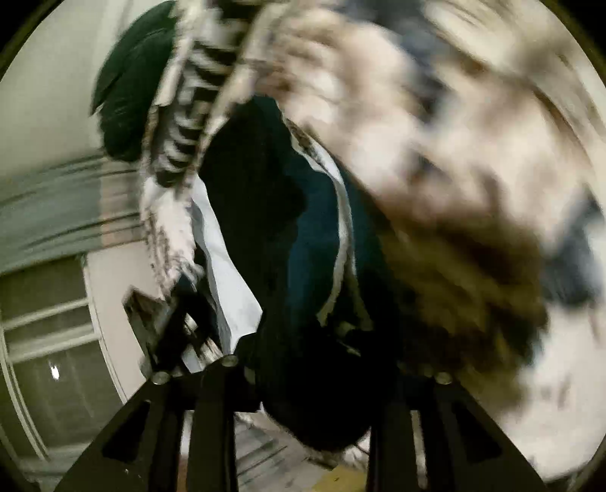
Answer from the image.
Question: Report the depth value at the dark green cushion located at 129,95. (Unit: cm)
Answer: Roughly 67.8 centimetres.

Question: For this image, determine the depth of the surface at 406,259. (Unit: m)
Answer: Roughly 0.137 metres.

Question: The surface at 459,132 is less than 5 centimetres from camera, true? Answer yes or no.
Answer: No.

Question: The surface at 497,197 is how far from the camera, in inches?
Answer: Roughly 3.4 inches.

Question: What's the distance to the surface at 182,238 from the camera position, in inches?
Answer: Roughly 20.6 inches.

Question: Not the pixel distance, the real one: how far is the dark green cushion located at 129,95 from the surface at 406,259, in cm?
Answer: Roughly 124.4 centimetres.

